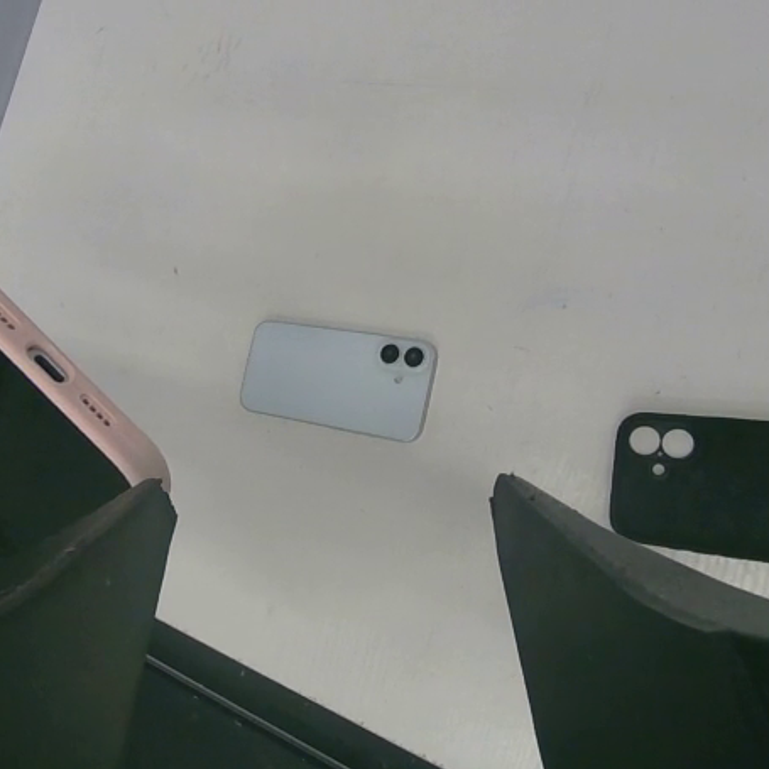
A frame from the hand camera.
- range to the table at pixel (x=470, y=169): 457 mm
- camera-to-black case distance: 356 mm
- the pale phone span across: 71 mm
